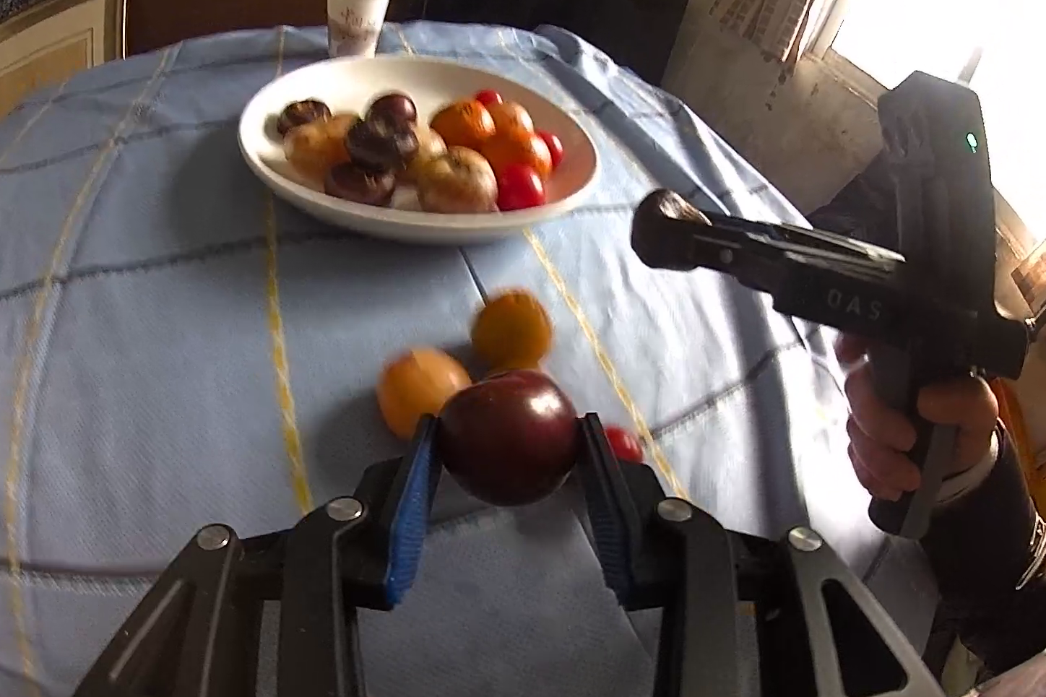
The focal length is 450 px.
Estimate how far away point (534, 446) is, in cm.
10.5
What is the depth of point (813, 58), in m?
1.073
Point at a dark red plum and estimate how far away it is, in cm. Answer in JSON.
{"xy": [511, 446], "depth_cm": 10.4}
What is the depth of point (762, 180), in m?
0.442
